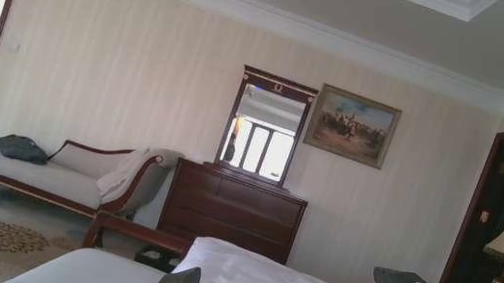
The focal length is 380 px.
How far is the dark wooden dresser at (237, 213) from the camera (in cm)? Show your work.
Real size ≈ 113.3 cm
Opposite edges: (170, 191), (295, 233)
Size in the image = √((295 - 170)² + (233 - 191)²) = 132 px
Distance from the camera = focal length × real size / size in the image = 380 × 113.3 / 132 = 326.2 cm
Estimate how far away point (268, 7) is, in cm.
356.2
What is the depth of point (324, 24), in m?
3.546
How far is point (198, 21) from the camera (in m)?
3.646
